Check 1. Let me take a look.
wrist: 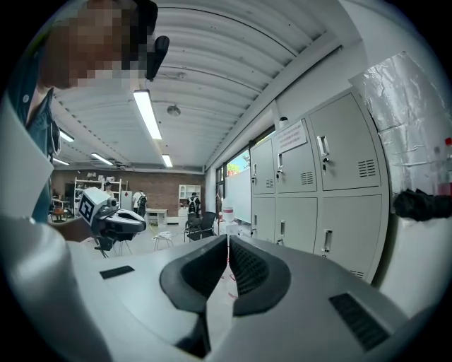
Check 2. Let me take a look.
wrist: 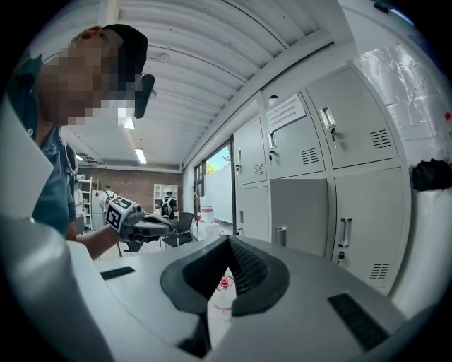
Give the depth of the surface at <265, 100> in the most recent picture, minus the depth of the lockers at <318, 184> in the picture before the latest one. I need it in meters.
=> 0.73 metres
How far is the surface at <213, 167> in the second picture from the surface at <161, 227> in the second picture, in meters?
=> 2.97 metres
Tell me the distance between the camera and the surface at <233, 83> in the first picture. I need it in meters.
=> 1.25 metres
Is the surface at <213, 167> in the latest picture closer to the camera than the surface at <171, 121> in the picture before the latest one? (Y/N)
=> N
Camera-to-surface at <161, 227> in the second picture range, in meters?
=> 0.25 metres
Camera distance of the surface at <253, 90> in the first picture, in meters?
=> 1.38 metres
